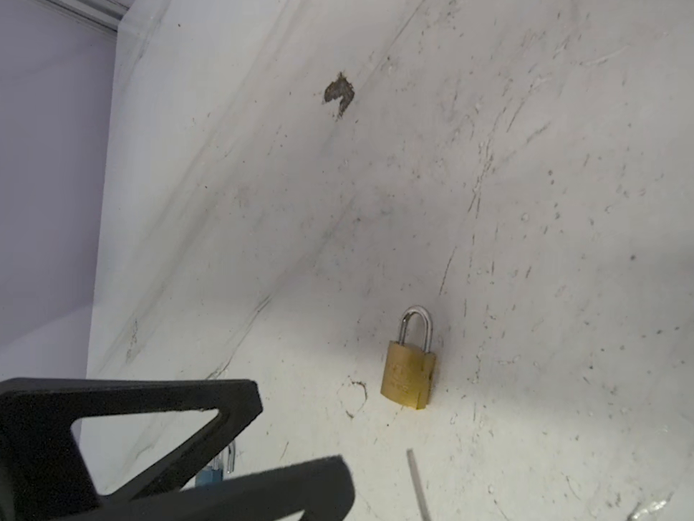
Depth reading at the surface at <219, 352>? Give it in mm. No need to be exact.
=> 389 mm
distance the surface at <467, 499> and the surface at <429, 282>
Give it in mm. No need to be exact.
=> 91 mm
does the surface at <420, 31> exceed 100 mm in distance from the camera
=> yes
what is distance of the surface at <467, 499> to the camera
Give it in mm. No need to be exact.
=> 188 mm
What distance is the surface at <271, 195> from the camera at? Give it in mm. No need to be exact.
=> 358 mm
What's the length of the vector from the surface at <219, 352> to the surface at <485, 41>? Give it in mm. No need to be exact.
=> 281 mm
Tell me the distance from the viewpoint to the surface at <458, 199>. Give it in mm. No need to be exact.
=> 218 mm
